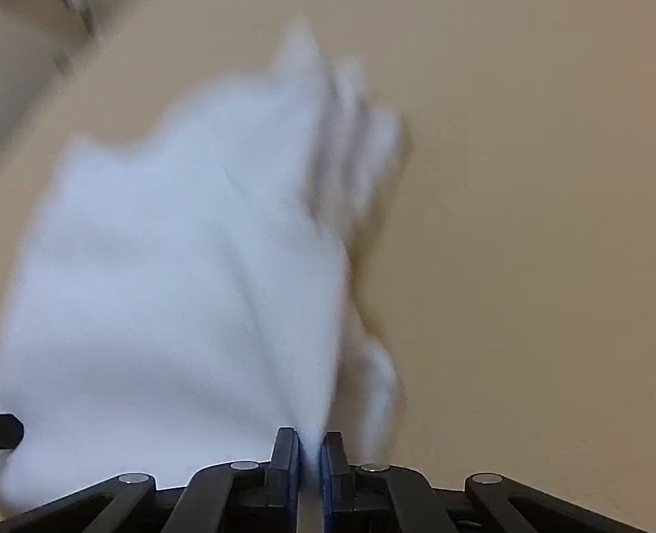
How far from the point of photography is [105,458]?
0.607 feet

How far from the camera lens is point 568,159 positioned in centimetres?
22.0

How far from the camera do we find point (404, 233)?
0.23 metres

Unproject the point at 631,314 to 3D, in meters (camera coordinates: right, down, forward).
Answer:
(0.110, 0.015, 0.160)

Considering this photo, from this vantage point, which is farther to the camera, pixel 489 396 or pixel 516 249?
pixel 516 249

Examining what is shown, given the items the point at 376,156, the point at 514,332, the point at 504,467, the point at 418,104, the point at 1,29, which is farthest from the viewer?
the point at 1,29

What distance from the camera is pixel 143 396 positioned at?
0.20 meters

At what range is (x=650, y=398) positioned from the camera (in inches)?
5.48

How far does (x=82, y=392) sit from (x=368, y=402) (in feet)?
0.45

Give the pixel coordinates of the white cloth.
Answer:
(181,277)

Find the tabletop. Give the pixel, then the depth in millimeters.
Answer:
[623,209], 190 millimeters

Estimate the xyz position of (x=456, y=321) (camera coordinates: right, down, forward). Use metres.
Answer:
(0.049, 0.020, 0.189)

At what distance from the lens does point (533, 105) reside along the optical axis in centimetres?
25.7

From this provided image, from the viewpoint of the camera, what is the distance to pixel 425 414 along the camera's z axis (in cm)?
17.0

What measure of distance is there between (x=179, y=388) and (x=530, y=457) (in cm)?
13.0

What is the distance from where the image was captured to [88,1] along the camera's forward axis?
73.85 inches

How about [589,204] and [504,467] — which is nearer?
[504,467]

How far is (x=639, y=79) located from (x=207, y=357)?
0.27 m

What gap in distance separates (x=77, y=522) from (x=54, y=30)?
7.969 feet
